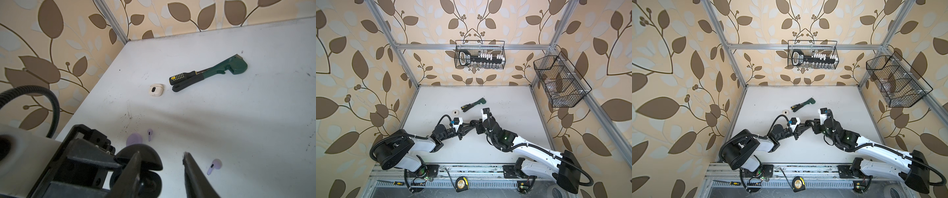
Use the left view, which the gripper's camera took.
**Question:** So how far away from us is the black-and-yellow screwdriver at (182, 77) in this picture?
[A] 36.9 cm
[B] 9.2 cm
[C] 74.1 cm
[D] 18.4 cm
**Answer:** [A] 36.9 cm

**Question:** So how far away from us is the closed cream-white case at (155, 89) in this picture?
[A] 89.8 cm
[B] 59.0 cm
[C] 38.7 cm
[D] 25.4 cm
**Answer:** [C] 38.7 cm

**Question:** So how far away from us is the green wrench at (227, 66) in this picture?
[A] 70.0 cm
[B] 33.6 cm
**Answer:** [B] 33.6 cm

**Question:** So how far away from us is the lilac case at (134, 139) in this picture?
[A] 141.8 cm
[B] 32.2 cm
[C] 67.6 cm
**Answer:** [B] 32.2 cm

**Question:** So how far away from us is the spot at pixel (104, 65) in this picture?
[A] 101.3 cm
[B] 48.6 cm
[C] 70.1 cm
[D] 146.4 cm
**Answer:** [C] 70.1 cm

